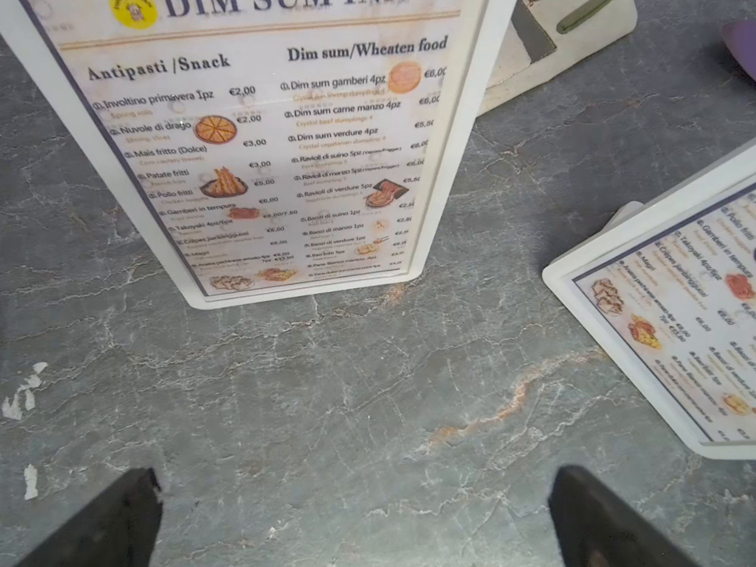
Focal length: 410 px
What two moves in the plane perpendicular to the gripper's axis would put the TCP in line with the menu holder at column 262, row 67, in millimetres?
To line the gripper up with the menu holder at column 262, row 67 in its own frame, it should move 30mm left and 80mm up.

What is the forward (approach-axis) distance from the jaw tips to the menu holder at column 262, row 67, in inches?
In the pointing direction, the distance still to close between the jaws and the menu holder at column 262, row 67 is 4.0in.

